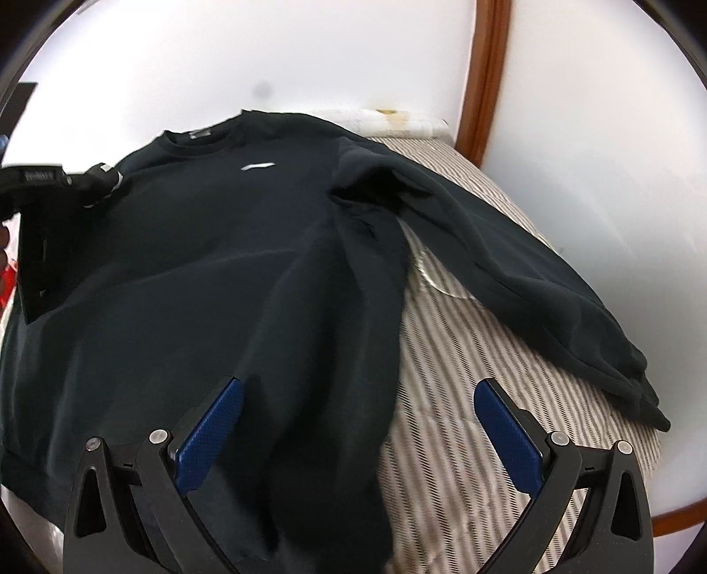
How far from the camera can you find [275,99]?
1.278 ft

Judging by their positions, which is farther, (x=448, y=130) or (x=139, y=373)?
(x=448, y=130)

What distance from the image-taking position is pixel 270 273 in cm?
18.7

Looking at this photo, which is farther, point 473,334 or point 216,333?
point 473,334

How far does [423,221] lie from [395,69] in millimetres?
406

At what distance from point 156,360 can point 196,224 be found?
0.547 ft

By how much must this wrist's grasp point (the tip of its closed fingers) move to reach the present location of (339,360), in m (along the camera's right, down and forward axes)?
(-0.009, -0.003, 0.022)

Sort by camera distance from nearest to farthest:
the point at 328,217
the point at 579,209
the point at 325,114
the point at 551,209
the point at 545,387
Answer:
the point at 545,387 → the point at 328,217 → the point at 579,209 → the point at 551,209 → the point at 325,114

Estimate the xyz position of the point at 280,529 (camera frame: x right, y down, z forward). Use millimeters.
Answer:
(-33, 105, 90)

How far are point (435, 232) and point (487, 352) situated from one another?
101 millimetres

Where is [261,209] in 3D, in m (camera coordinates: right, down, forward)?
(-0.095, -0.093, 0.262)

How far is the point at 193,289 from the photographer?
6.88 inches

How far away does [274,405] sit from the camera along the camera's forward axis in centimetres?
12.3

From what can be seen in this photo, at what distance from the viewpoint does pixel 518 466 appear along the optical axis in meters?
0.066

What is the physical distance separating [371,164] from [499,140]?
1.437ft

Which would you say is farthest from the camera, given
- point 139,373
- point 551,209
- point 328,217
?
point 551,209

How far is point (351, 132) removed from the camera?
0.392 metres

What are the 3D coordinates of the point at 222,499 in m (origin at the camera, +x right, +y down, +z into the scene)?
(-0.064, 0.097, 0.096)

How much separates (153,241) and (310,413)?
25.3 centimetres

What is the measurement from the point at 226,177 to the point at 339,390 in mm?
320

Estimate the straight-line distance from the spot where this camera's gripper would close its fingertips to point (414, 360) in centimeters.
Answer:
5.6

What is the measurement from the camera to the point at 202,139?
1.199 feet

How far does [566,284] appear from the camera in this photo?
202 mm

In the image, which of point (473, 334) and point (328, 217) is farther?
point (328, 217)

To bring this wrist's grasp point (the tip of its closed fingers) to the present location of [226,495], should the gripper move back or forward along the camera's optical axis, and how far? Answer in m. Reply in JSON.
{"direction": "back", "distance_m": 0.032}

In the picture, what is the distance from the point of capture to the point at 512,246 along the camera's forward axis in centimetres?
21.8

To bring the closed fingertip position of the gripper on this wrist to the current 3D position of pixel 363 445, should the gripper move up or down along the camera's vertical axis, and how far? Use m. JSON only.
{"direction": "down", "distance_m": 0.036}
